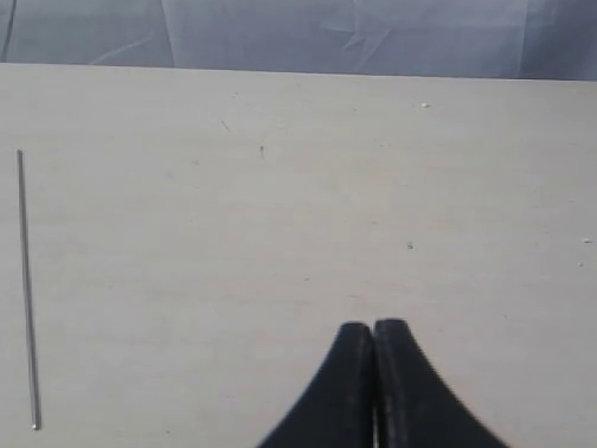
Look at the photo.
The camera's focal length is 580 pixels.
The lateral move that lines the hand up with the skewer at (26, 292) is 8.3 in left.
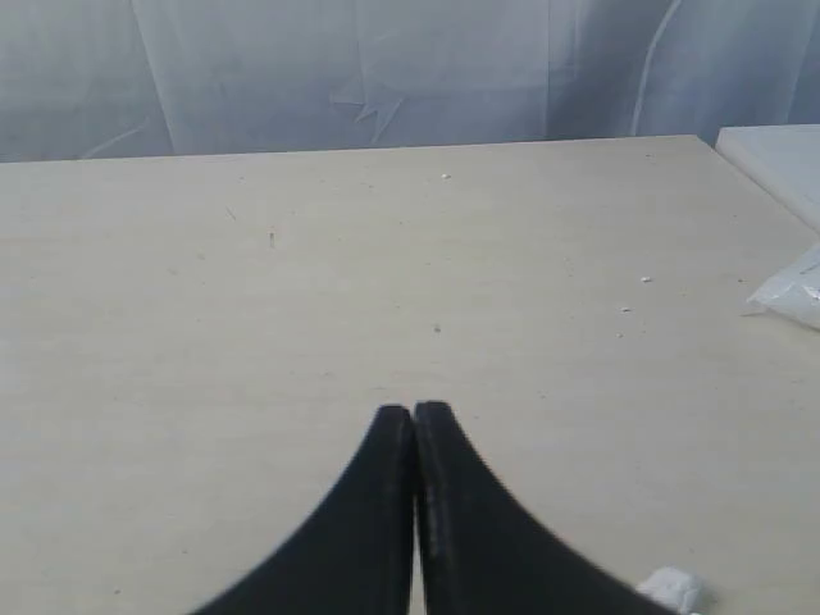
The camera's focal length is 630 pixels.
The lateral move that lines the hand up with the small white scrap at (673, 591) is 4.3 in right.
